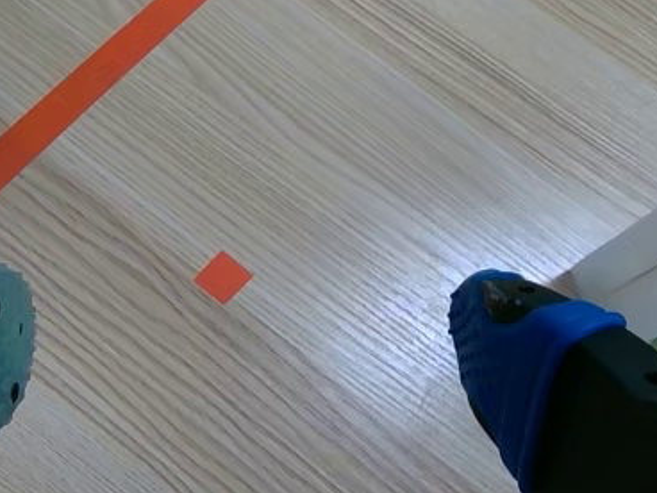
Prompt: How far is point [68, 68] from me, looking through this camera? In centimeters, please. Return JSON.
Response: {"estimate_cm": 35.1}

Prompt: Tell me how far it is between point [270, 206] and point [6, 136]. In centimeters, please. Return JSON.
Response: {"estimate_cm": 13.1}

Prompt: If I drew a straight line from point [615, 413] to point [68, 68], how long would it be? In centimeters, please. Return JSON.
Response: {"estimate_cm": 33.2}

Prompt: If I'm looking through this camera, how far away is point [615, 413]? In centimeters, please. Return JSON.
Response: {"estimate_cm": 8.6}

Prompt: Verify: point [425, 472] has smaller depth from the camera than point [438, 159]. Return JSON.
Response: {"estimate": true}

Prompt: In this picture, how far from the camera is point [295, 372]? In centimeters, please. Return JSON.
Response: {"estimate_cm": 31.6}

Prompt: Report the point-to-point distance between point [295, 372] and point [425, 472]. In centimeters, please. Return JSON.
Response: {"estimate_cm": 7.3}

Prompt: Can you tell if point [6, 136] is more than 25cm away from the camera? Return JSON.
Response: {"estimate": true}

